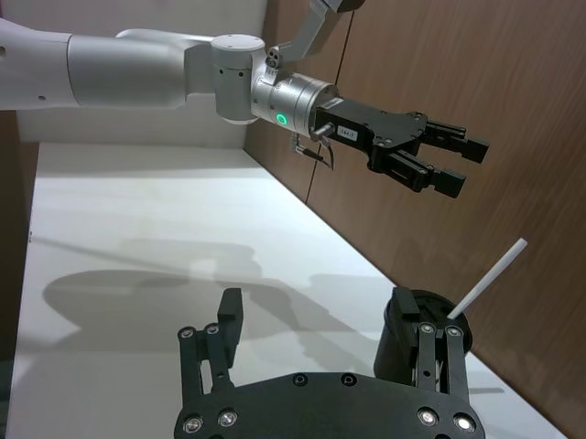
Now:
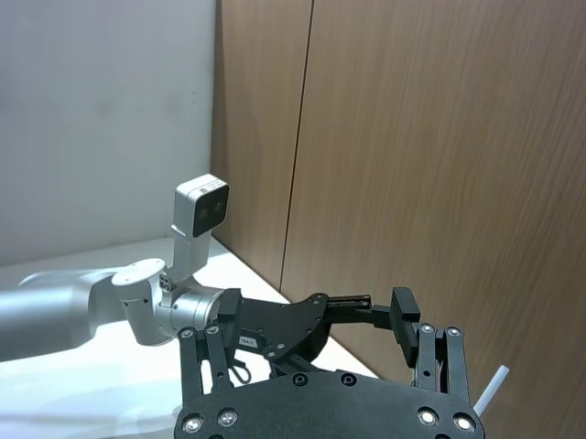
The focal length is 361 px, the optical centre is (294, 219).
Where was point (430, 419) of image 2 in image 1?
on the gripper
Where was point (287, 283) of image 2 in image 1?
[314, 195]
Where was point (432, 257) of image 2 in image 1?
hidden
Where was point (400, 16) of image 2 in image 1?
out of view
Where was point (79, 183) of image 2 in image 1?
hidden
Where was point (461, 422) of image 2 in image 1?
on the gripper
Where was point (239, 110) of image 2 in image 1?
[290, 18]
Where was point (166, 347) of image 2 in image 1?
[192, 222]
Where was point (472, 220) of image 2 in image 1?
[515, 108]
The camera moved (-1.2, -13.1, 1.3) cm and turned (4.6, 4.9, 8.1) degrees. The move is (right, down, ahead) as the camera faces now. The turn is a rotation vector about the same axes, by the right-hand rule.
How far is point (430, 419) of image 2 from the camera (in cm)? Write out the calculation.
In image 1: it moves with the camera, so can't triangulate
Depth ≈ 11.1 cm
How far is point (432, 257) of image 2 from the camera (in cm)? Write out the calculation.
In image 1: hidden, so can't triangulate
Depth ≈ 48.8 cm
